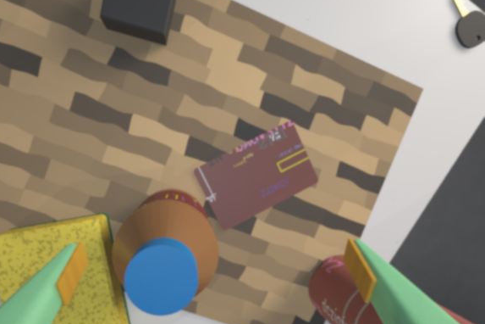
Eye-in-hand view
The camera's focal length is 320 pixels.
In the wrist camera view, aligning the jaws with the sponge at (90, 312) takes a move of 8.4 centimetres left and 9.9 centimetres down.
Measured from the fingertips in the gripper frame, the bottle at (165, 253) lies 2.0 centimetres left, 0.6 centimetres down and 0.5 centimetres forward.
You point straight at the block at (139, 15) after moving 4.8 centimetres left and 7.4 centimetres up.
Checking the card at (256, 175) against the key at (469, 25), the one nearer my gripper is the card.
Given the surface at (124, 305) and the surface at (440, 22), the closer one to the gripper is the surface at (124, 305).
